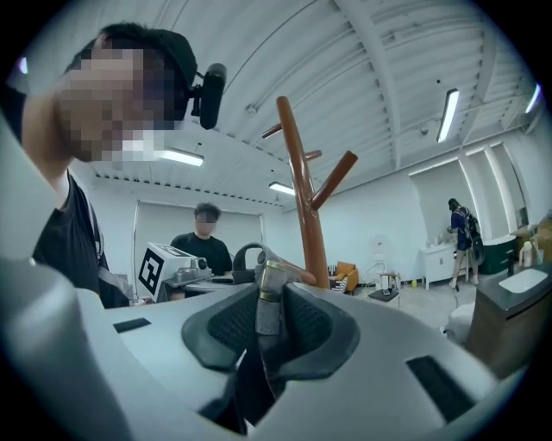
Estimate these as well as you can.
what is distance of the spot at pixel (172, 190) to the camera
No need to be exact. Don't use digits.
two hundred sixty-two centimetres
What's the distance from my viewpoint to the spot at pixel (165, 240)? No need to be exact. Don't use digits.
two hundred fifty-four centimetres
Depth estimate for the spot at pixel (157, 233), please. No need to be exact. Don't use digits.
two hundred forty-five centimetres
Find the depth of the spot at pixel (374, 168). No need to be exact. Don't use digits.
two hundred sixty-three centimetres
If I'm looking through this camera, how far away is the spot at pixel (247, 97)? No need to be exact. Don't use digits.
one hundred fifteen centimetres
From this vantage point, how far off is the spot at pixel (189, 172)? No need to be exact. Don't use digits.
two hundred twenty-eight centimetres
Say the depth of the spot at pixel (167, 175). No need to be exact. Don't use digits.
two hundred eighteen centimetres
